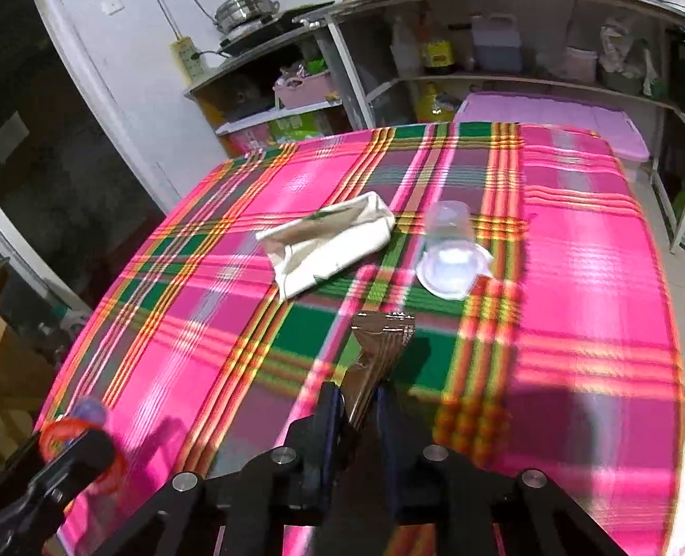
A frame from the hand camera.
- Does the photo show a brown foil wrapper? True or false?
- True
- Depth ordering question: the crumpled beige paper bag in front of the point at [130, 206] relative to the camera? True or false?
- True
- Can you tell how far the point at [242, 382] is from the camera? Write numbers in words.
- One hundred eighty-eight millimetres
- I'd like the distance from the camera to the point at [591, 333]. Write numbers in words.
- One hundred twenty-eight millimetres
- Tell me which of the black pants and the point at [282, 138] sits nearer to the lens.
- No black pants in view
